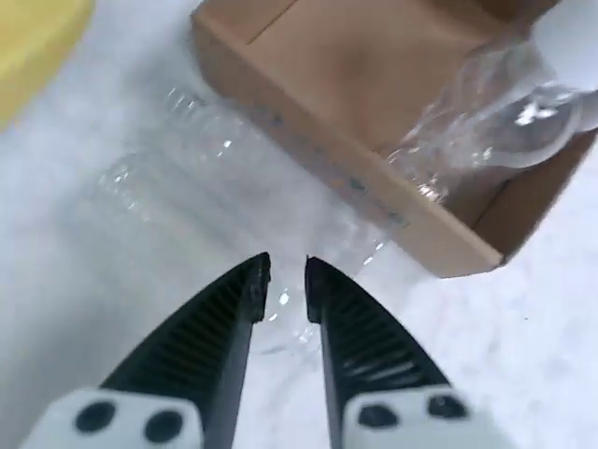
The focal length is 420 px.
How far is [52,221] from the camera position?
20.9cm

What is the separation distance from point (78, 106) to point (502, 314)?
9.74 inches

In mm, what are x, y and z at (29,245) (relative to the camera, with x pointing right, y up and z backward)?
(-126, -13, -204)

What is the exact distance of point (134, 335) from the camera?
19.4 centimetres

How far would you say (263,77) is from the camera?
0.184 m

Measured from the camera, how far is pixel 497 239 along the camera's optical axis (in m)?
0.191

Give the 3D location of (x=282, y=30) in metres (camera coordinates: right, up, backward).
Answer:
(-0.006, 0.110, -0.249)

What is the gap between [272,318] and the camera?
0.202 meters

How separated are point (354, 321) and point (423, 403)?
30 mm

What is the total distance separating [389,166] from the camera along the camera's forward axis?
0.565ft

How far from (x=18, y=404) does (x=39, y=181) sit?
0.343 feet

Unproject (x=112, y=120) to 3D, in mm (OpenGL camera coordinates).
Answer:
(-98, 53, -232)

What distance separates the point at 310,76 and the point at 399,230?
0.345 ft

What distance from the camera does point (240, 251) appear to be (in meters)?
0.210

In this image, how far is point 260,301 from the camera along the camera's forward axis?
0.422 feet

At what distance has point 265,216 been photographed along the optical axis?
0.712 feet

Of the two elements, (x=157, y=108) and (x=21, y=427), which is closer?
(x=21, y=427)

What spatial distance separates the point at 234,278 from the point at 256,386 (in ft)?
0.296
